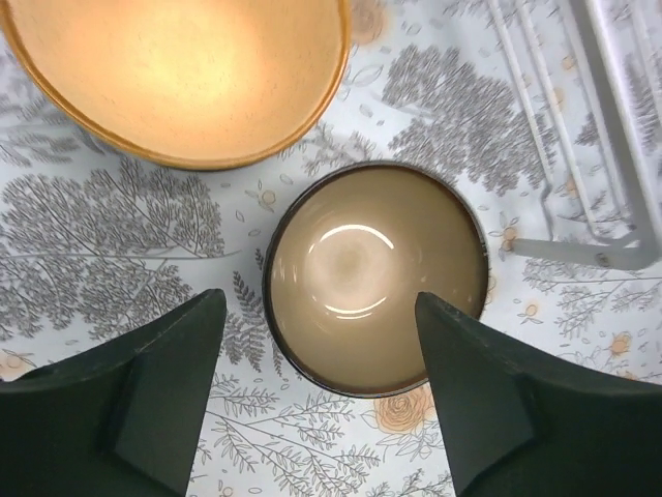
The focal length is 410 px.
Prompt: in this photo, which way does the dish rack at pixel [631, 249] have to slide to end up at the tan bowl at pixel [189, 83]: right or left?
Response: Left.

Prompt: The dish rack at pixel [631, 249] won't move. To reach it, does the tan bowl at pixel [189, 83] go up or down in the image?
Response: Down.

